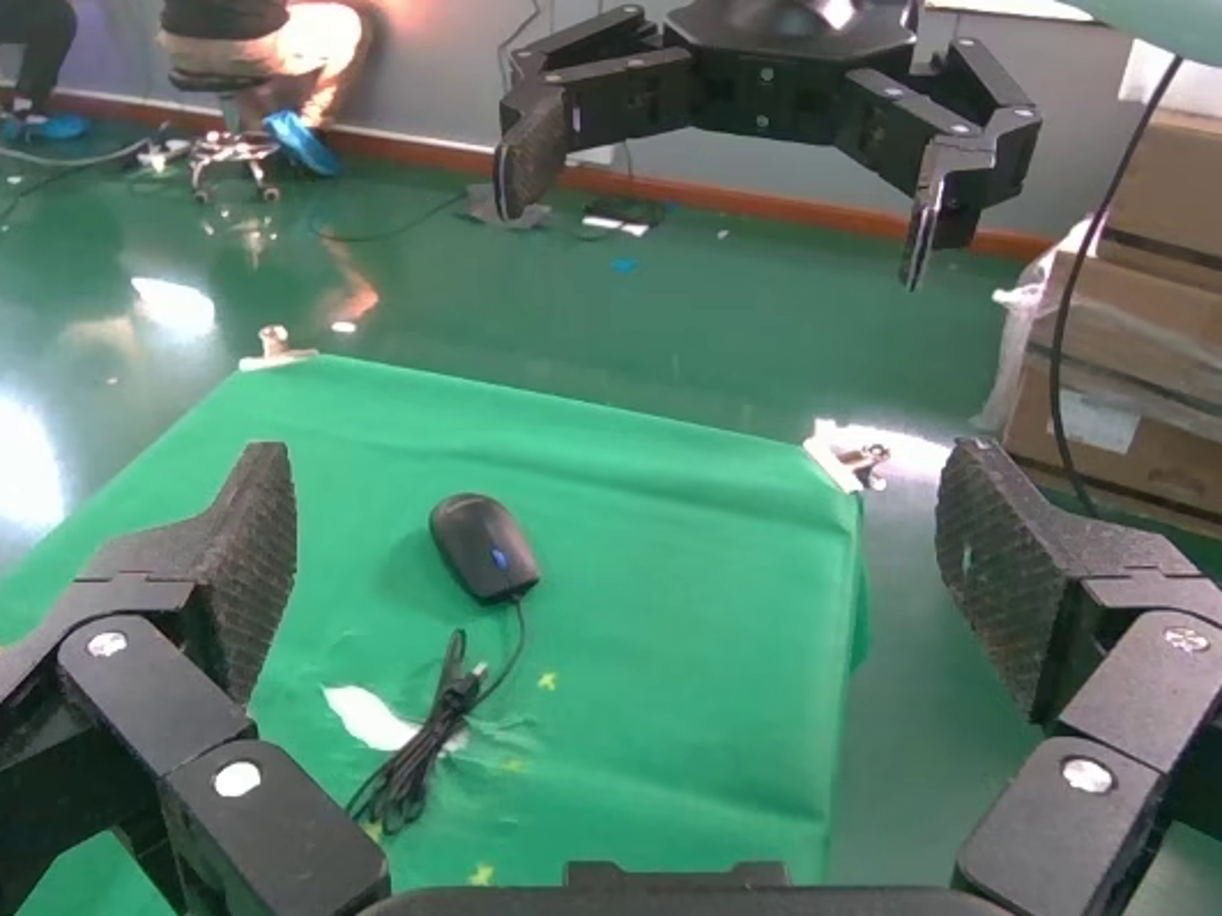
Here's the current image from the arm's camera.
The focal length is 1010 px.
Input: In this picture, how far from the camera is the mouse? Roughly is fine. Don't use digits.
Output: Seventy-four centimetres.
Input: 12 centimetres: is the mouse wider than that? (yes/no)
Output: No.
